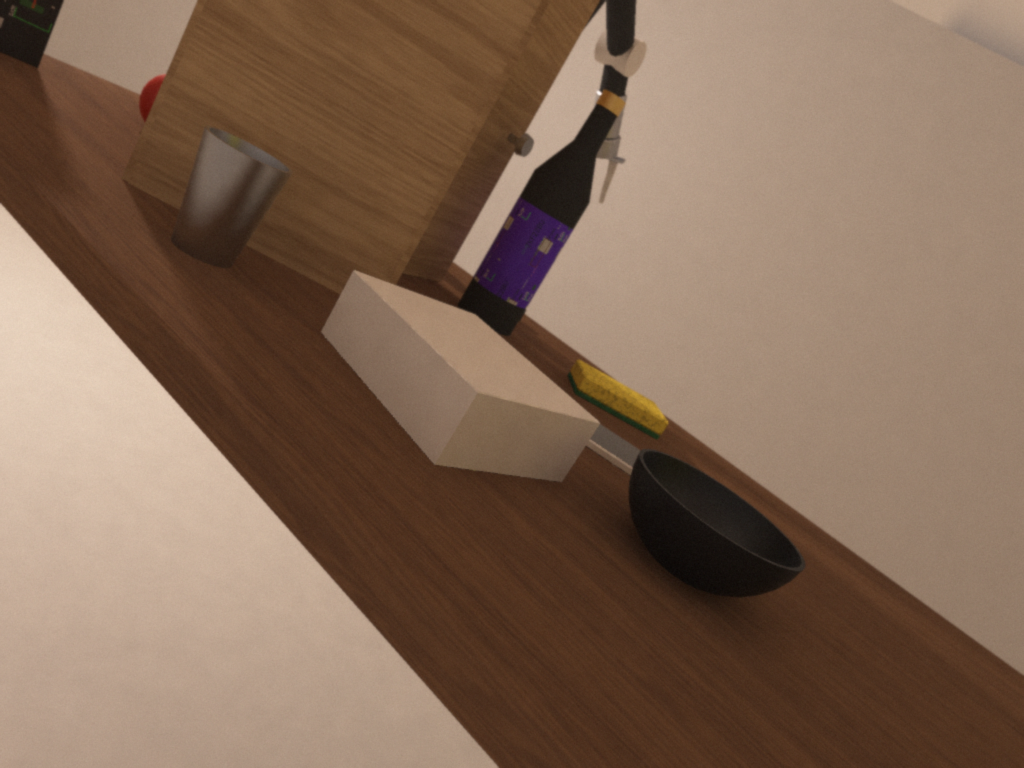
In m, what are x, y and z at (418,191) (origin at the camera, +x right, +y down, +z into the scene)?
(-0.081, -0.168, 0.647)

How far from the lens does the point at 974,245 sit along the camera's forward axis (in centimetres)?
321.5

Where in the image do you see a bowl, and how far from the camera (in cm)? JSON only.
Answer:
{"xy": [698, 541], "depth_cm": 45.8}

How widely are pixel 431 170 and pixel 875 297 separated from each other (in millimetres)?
3206

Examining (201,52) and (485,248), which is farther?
(485,248)

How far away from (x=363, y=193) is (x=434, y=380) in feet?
0.846

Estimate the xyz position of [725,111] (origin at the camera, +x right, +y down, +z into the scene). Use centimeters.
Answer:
(99.4, -126.9, 345.8)

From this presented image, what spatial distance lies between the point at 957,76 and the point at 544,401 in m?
3.533

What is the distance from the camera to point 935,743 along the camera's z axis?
1.598 feet

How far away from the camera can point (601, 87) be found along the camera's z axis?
4.386 ft

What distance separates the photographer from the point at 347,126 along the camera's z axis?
62.3 cm

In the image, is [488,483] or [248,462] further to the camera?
[488,483]

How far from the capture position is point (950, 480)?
131.01 inches

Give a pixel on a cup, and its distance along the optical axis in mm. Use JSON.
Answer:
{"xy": [226, 197], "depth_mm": 525}

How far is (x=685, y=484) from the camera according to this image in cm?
57.5

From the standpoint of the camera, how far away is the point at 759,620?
1.681 ft

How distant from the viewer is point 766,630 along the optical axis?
1.649 ft

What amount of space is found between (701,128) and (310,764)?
3136 millimetres
